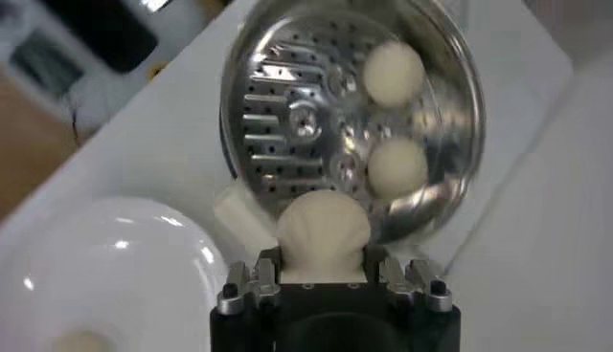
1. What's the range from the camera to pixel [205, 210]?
48.9 centimeters
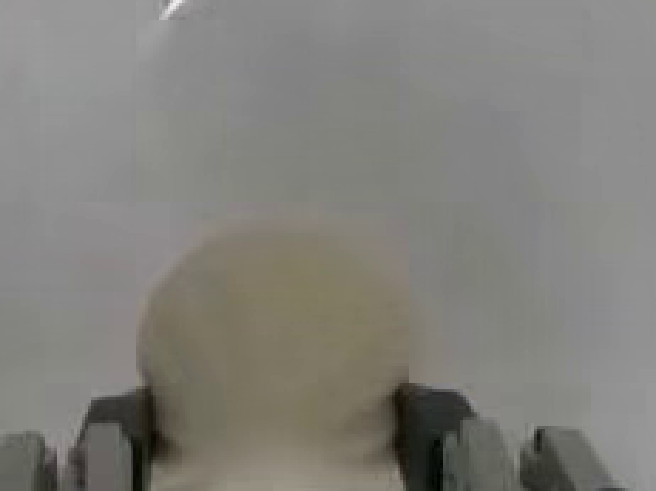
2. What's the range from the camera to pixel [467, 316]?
28.3 centimeters
